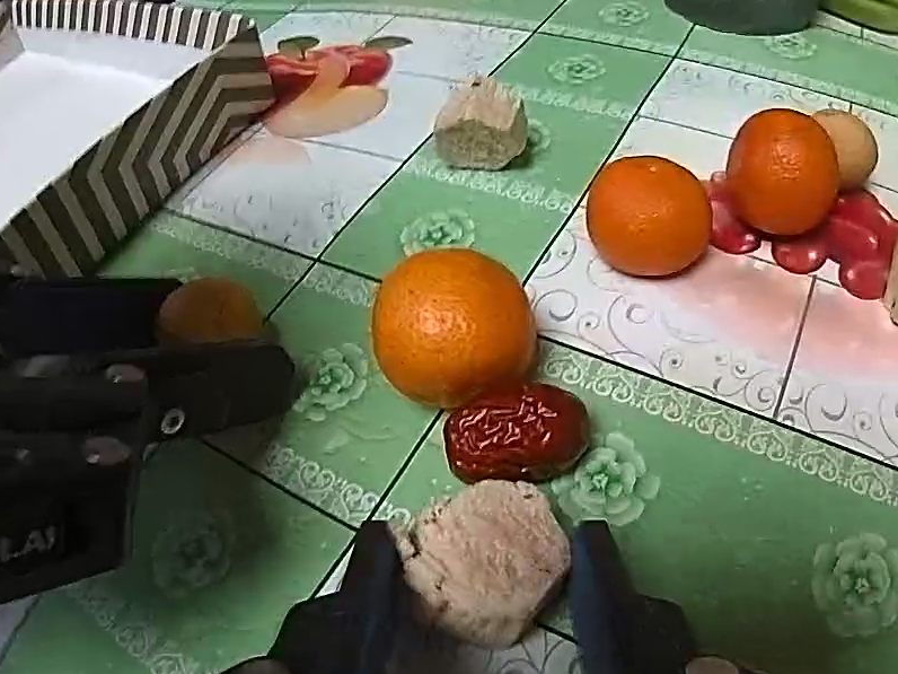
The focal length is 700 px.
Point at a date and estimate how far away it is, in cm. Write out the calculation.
Pixel: (530, 435)
Endpoints: (447, 454), (587, 419)
Span in pixels = sqrt((587 - 447)**2 + (454 - 419)**2) = 144 px
Real span ~ 2.8 cm
Distance from the camera = focal length * real span / span in pixels = 700 * 2.8 / 144 = 13.6 cm
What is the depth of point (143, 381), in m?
0.106
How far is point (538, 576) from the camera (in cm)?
11.5
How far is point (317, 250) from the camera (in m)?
0.192
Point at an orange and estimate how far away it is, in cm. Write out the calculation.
Pixel: (449, 317)
Endpoints: (374, 350), (527, 299)
Span in pixels = sqrt((527 - 374)**2 + (350 - 299)**2) = 161 px
Real span ~ 3.2 cm
Distance from the camera = focal length * real span / span in pixels = 700 * 3.2 / 161 = 13.9 cm
